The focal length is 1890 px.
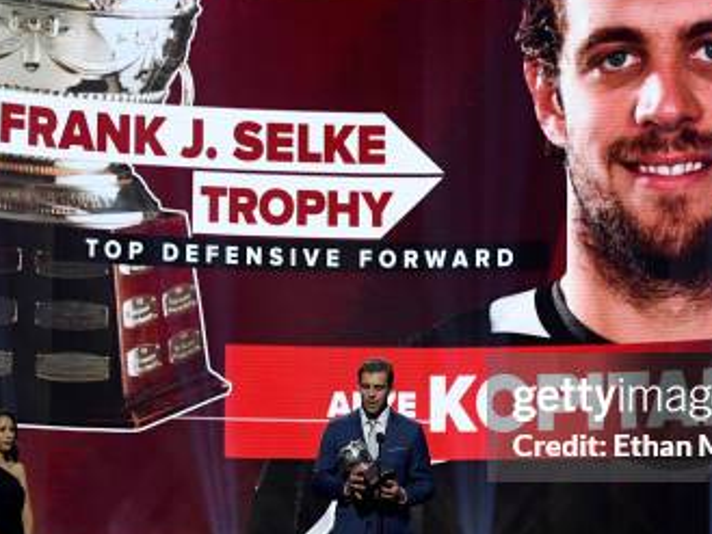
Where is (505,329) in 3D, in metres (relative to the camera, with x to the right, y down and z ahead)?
(0.67, 0.28, 8.49)

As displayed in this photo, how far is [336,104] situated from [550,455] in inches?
72.7

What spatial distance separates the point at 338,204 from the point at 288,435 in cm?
107

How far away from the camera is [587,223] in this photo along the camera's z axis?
8.50 meters

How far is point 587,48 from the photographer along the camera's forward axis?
8.49 meters

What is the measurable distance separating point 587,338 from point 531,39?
137cm

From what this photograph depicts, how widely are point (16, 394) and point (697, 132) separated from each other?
128 inches

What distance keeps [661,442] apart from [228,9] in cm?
275

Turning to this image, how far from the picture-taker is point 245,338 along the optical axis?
332 inches

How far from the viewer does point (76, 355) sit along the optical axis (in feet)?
27.5

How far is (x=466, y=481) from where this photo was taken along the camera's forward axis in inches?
332

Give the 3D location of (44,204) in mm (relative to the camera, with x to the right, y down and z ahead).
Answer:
(-1386, -279, 8408)

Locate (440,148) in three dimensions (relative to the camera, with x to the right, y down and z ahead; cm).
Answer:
(38, -54, 851)

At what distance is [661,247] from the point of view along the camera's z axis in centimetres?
851

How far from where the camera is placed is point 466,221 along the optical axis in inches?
334

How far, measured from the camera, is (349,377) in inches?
333

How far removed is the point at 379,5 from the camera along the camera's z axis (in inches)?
336

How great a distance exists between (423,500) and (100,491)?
7.02ft
